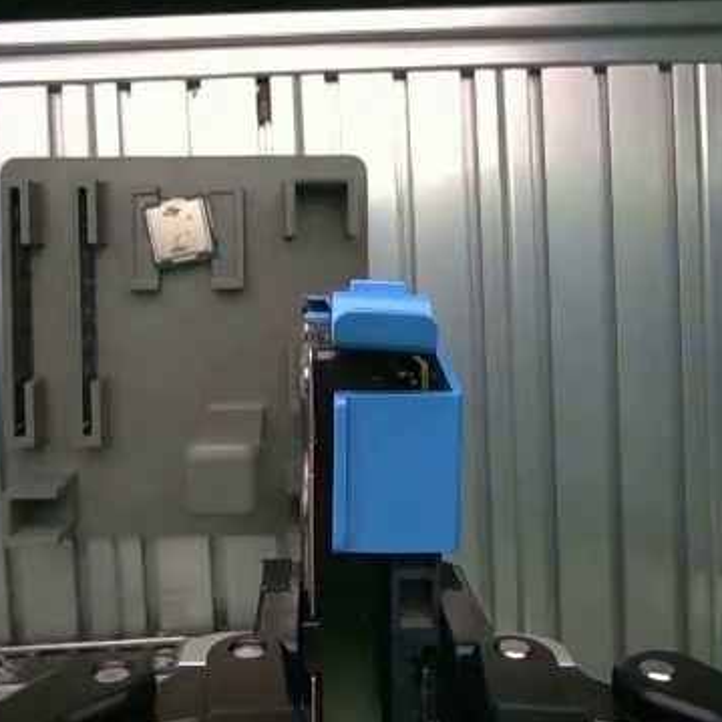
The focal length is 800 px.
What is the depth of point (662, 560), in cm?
48.1
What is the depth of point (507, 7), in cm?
46.4
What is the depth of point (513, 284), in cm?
47.3
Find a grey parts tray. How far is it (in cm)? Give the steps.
Location: (151, 425)
Edges: (185, 157), (185, 533)
Span in pixels = 533 - 157 = 376 px
Physical span ≈ 21.6 cm
Depth = focal length × physical span / span in pixels = 800 × 21.6 / 376 = 46.0 cm
